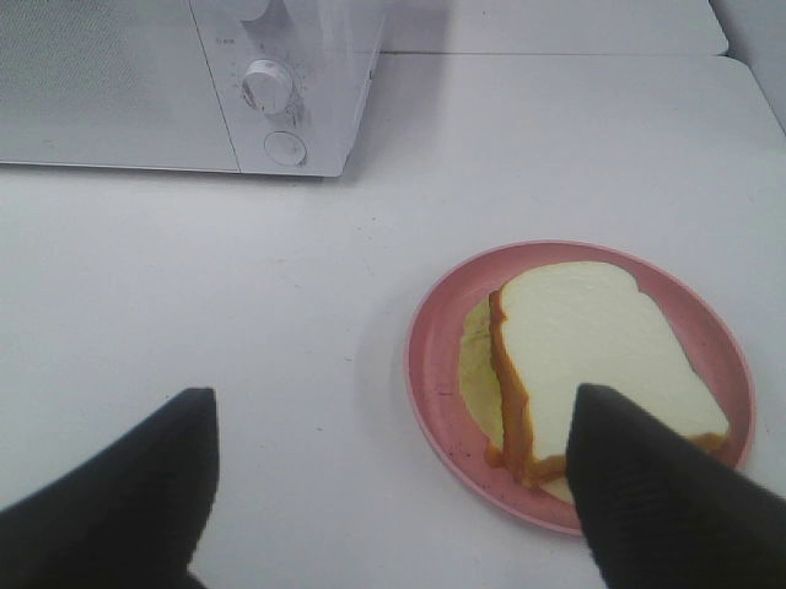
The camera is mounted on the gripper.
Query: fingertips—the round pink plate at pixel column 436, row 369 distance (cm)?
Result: around 29 cm
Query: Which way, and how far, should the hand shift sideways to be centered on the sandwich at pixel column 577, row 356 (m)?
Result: right by 0.11 m
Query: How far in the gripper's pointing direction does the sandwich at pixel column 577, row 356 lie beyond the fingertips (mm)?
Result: around 216 mm
